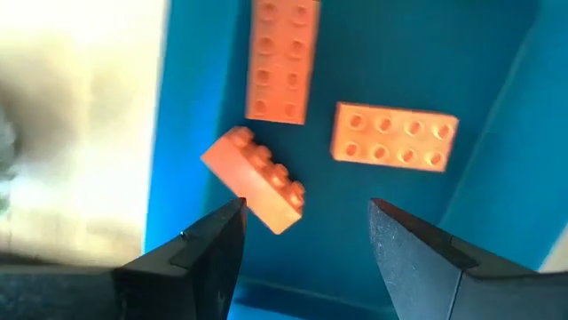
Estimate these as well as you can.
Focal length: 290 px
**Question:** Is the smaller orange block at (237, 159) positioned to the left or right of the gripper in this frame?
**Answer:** left

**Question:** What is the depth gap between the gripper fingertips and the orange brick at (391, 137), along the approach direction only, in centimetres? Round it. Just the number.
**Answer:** 6

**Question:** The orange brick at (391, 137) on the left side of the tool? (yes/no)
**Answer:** No

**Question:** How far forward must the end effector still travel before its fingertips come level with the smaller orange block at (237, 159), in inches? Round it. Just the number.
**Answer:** 2

